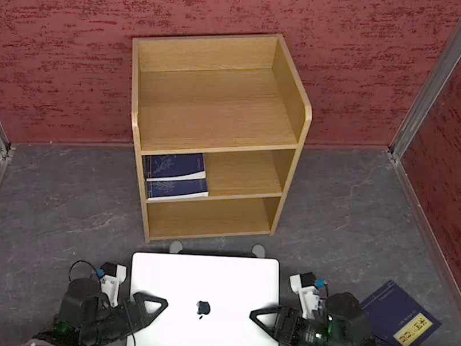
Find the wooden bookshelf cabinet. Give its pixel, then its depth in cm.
(220, 121), 83.0 cm
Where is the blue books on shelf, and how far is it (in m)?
(167, 177), 0.904 m
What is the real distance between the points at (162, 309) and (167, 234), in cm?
22.7
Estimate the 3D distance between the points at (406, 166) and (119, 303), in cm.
96.1
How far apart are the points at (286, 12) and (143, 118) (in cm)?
42.4
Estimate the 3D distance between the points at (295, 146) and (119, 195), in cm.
51.3
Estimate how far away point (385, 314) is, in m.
0.915
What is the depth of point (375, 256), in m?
1.010
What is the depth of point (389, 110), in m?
1.174
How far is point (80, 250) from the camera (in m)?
1.013
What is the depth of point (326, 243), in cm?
102.9
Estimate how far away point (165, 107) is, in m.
0.854
